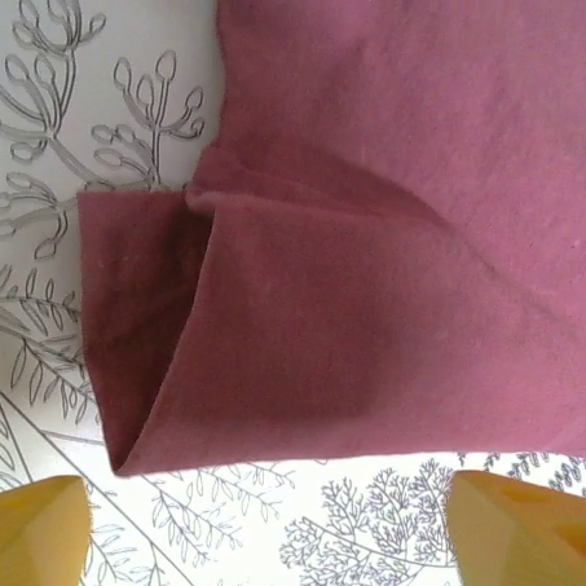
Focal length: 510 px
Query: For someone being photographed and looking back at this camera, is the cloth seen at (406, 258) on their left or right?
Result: left
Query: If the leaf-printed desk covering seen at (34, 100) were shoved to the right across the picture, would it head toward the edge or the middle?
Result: the middle
